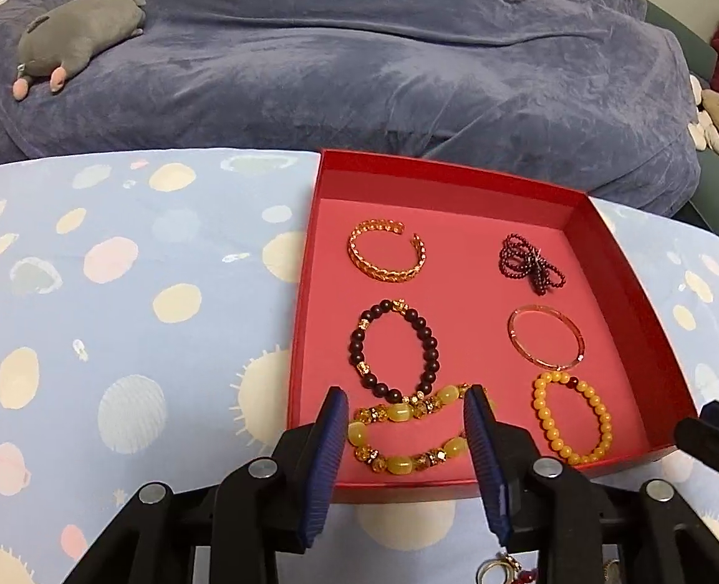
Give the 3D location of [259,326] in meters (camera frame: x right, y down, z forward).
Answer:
(-0.062, 0.021, 0.231)

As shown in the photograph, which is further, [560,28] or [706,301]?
[560,28]

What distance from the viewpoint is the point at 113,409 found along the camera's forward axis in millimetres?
180

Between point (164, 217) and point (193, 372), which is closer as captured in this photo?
point (193, 372)

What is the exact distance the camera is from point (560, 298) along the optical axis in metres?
0.276

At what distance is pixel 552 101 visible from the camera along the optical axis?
75.6 cm

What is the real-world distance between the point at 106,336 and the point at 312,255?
15.1 centimetres

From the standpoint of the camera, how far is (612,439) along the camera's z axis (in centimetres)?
19.9

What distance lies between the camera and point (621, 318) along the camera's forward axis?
0.809ft

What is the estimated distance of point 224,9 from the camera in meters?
0.850

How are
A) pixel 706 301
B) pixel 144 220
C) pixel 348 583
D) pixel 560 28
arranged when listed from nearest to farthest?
pixel 348 583
pixel 144 220
pixel 706 301
pixel 560 28

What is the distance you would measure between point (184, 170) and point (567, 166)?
0.820 meters

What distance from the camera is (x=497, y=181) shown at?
0.980 ft

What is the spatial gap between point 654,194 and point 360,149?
0.836 metres

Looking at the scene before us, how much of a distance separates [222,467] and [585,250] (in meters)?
0.324

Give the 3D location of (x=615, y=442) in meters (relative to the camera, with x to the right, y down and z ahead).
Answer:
(0.166, 0.101, 0.197)

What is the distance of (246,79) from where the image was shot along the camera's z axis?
2.147ft

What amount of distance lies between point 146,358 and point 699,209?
132.4 centimetres

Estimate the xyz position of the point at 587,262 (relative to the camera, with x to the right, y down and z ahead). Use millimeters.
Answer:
(199, -27, 294)

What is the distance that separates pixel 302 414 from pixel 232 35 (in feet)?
3.289

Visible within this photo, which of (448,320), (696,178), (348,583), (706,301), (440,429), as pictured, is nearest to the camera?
(348,583)

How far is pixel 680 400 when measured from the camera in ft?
0.578

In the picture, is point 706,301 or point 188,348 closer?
point 188,348
